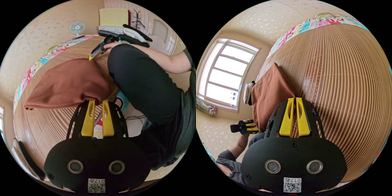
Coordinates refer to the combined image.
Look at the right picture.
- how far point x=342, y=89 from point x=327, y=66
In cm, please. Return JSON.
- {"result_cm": 8.4}
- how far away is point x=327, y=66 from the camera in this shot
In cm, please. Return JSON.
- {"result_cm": 13.8}
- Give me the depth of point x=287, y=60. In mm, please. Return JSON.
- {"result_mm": 308}
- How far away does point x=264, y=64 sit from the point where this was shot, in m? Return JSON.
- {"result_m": 0.888}
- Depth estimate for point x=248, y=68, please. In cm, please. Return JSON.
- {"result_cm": 111.3}
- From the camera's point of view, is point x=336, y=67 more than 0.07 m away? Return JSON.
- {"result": true}
